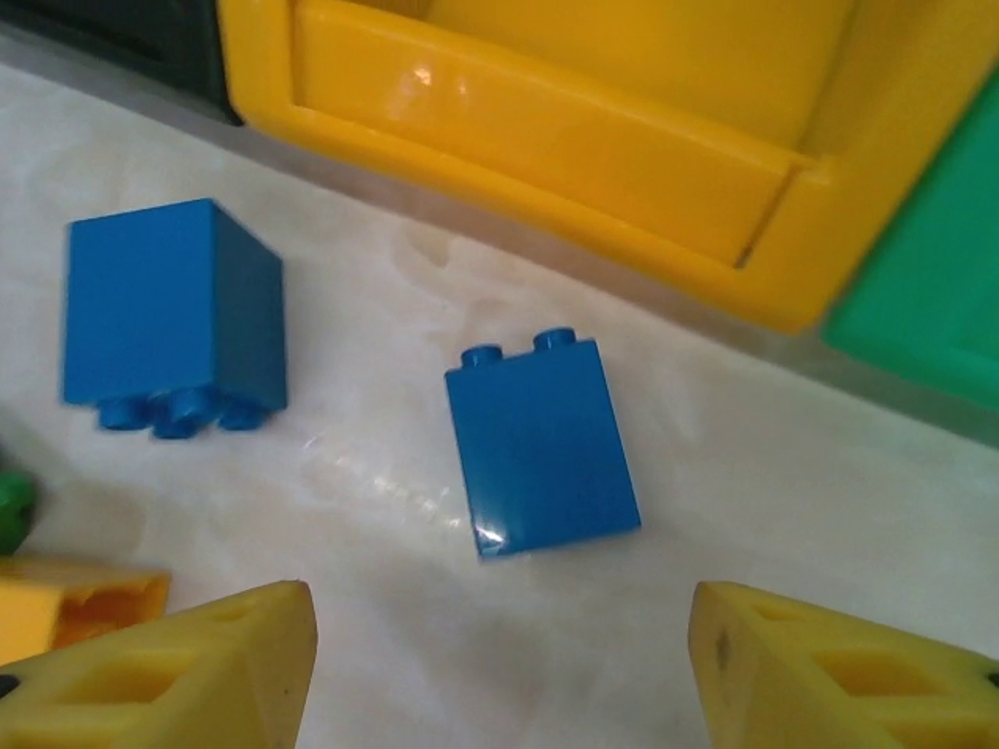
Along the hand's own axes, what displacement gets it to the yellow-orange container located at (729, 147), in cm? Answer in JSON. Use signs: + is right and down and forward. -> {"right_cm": 3.5, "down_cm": -6.4, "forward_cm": 3.3}
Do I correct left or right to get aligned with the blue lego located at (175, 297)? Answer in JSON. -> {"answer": "left"}
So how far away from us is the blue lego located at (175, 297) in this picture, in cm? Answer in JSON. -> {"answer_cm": 11.8}
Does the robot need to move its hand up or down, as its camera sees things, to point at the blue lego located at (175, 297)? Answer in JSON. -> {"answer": "up"}
